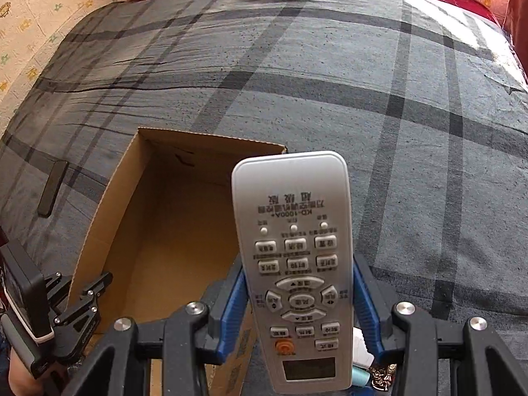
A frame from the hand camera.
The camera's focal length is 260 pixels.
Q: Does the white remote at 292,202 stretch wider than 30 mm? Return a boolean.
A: True
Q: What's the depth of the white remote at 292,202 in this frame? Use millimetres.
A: 97 mm
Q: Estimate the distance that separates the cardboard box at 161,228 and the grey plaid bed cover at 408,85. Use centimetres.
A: 49.4 cm
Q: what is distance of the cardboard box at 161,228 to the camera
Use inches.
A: 13.4 in
